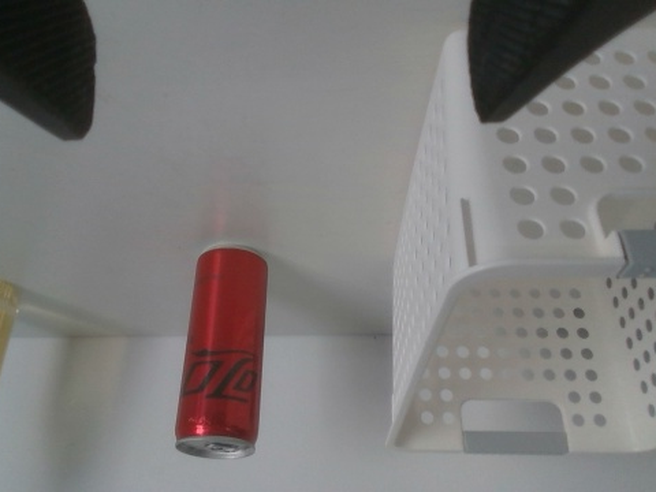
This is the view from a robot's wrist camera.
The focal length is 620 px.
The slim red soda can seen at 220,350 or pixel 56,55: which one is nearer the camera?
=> pixel 56,55
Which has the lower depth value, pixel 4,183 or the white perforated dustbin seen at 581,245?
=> the white perforated dustbin seen at 581,245
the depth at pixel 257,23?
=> 29.5 centimeters
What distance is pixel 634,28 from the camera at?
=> 29.4 centimeters
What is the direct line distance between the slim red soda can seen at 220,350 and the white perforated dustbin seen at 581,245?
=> 25.9 centimeters
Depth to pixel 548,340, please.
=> 47.6 centimeters
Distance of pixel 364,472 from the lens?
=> 56.5 centimeters
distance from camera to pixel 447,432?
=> 44.0 centimeters
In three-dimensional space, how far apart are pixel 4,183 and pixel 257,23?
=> 22.3 centimeters
